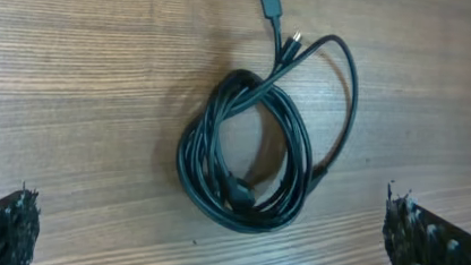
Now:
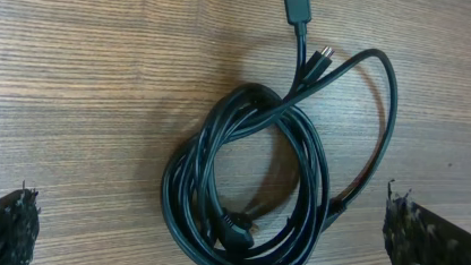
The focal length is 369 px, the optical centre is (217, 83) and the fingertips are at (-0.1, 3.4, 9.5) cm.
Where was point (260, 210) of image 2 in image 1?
[257, 178]
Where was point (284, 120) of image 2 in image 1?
[269, 98]
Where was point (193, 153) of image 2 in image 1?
[200, 127]
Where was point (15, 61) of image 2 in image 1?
[55, 62]
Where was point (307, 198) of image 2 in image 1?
[294, 162]
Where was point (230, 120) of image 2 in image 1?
[227, 99]
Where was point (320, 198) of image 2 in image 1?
[305, 162]
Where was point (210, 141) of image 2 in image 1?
[214, 115]
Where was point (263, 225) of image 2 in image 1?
[261, 190]
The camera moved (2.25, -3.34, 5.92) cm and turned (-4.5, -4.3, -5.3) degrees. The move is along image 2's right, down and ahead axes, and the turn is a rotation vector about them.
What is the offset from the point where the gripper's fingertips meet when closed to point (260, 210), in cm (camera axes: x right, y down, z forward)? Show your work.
In image 1: (257, 178)
Lens distortion: small
Without the rotation = (257, 178) rotated by (4.5, 4.3, 5.3) degrees = (277, 153)
Shift in y = 153 - 210 = -57 px
Pixels from centre = 153 - 83 = 70 px
Depth = (focal length * move down - pixels from centre * move ahead) / shift = (369 * (-3.34) - 70 * 5.92) / (-57) = (-1232.46 - 414.4) / (-57) = -1646.86 / (-57) = 28.9 cm
Right of the camera = (x - centre x) * depth / focal length = (260 - 217) * 28.9 / 369 = 3.4 cm
Down from the camera = (y - centre y) * depth / focal length = (210 - 83) * 28.9 / 369 = 9.9 cm
Offset = (right, down, depth) - fingertips = (3.4, 9.9, 28.9) - (-0.1, 3.4, 9.5) = (3.5, 6.5, 19.4) cm
Between the fingers? no
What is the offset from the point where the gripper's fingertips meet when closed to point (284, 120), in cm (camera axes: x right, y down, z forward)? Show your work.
In image 1: (269, 98)
Lens distortion: small
Without the rotation = (269, 98) rotated by (4.5, 4.3, 5.3) degrees = (297, 75)
Shift in y = 75 - 120 = -45 px
Pixels from centre = 75 - 83 = -8 px
Depth = (focal length * move down - pixels from centre * move ahead) / shift = (369 * (-3.34) - (-8) * 5.92) / (-45) = (-1232.46 - (-47.36)) / (-45) = -1185.1 / (-45) = 26.3 cm
Right of the camera = (x - centre x) * depth / focal length = (284 - 217) * 26.3 / 369 = 4.8 cm
Down from the camera = (y - centre y) * depth / focal length = (120 - 83) * 26.3 / 369 = 2.6 cm
Offset = (right, down, depth) - fingertips = (4.8, 2.6, 26.3) - (-0.1, 3.4, 9.5) = (4.9, -0.8, 16.8) cm
Between the fingers? no
